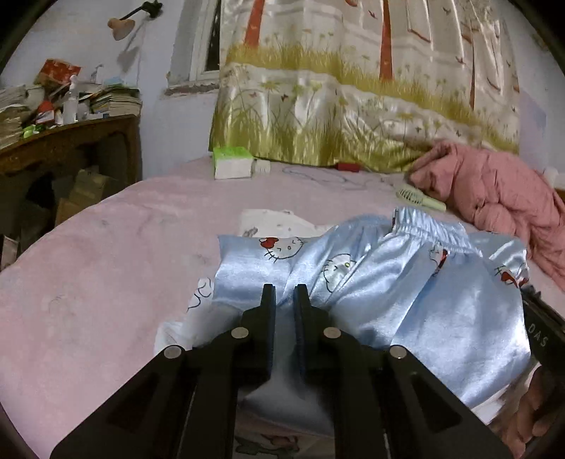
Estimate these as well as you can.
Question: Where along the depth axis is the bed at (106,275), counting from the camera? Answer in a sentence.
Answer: The bed at (106,275) sits 0.184 m from the camera.

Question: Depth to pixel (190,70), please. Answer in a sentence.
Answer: Measured from the camera, pixel (190,70) is 0.783 m away.

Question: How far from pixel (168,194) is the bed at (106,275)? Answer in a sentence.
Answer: The distance of the bed at (106,275) from pixel (168,194) is about 0.257 m.

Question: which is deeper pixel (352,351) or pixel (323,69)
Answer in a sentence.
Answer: Between pixel (352,351) and pixel (323,69), the greater distance from the camera belongs to pixel (323,69).

